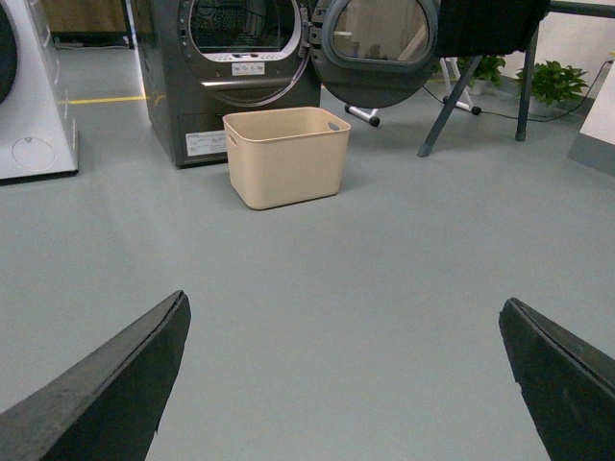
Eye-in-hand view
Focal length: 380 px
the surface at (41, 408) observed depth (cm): 6.1
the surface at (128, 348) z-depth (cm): 7.5
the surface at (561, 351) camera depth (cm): 7.8
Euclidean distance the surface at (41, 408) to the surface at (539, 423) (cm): 10.1
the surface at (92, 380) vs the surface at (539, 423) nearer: surface at (92, 380)
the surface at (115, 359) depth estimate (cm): 7.2
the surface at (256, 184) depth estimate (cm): 117.1
